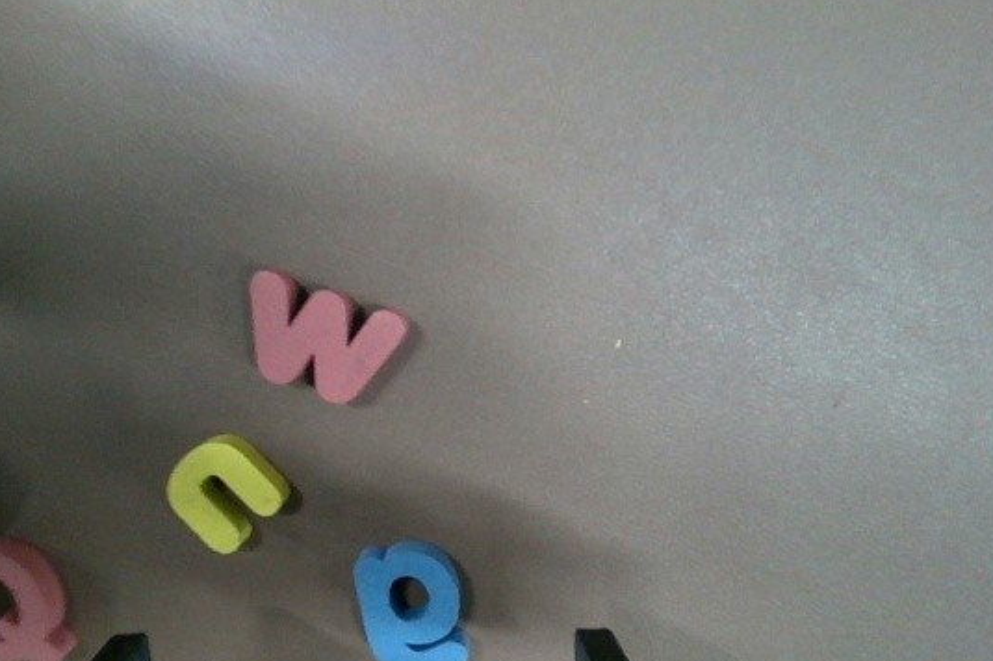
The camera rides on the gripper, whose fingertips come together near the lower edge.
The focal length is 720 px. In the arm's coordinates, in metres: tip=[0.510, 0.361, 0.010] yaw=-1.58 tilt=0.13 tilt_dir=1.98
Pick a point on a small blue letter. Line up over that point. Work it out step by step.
Small blue letter: at (412, 613)
Spot straight below the gripper: (371, 621)
Offset right in the image ≈ 0.010 m
Offset up in the image ≈ 0.001 m
Image right, in the arm's axes = (cos(yaw), sin(yaw)) = (cos(-1.58), sin(-1.58)) = (-0.009, -1.000)
Image up, in the arm's axes = (-sin(yaw), cos(yaw)) = (1.000, -0.009)
Move = offset right · image right + offset up · image up = 0.010 · (-0.009, -1.000) + 0.001 · (1.000, -0.009) = (0.001, -0.010) m
Goal = tip + move = (0.510, 0.361) + (0.001, -0.010) = (0.511, 0.351) m
Length of the move = √(0.001² + (-0.010)²) = 0.010 m
Lined up before moving (within 0.02 m)? 0.010 < 0.02, so yes
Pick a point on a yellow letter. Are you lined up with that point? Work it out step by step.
Yellow letter: at (227, 491)
Spot straight below the gripper: (371, 621)
Offset right in the image ≈ -0.036 m
Offset up in the image ≈ 0.030 m
Image right, in the arm's axes = (cos(yaw), sin(yaw)) = (cos(-1.58), sin(-1.58)) = (-0.009, -1.000)
Image up, in the arm's axes = (-sin(yaw), cos(yaw)) = (1.000, -0.009)
Move = offset right · image right + offset up · image up = -0.036 · (-0.009, -1.000) + 0.030 · (1.000, -0.009) = (0.030, 0.036) m
Goal = tip + move = (0.510, 0.361) + (0.030, 0.036) = (0.540, 0.397) m
Length of the move = √(0.030² + 0.036²) = 0.047 m
Lined up (within 0.02 m)? 0.047 ≥ 0.02, so no
